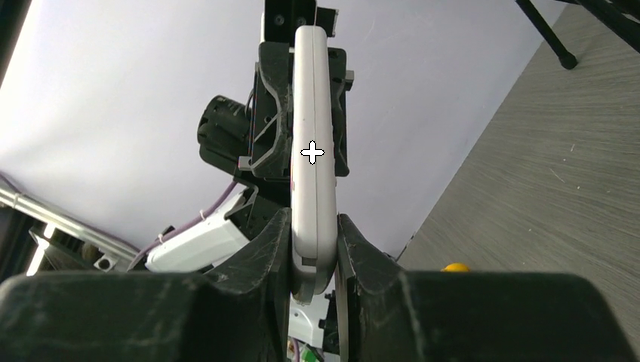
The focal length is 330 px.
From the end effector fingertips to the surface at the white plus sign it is 3.5 cm.
